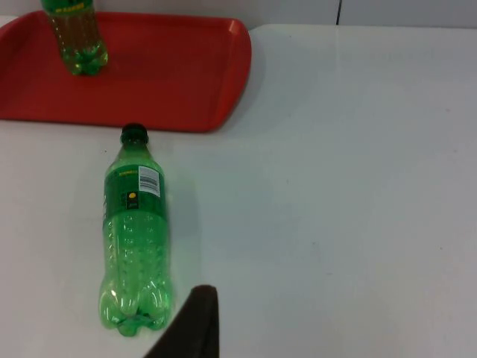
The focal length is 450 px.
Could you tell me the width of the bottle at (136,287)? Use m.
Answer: It's about 0.060 meters across.
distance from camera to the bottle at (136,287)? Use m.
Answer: I'd say 0.390 meters.
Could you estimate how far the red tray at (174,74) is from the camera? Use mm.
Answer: Depth: 650 millimeters.
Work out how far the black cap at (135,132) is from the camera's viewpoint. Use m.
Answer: Roughly 0.517 meters.
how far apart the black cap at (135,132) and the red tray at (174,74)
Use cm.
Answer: Approximately 16.8 centimeters.
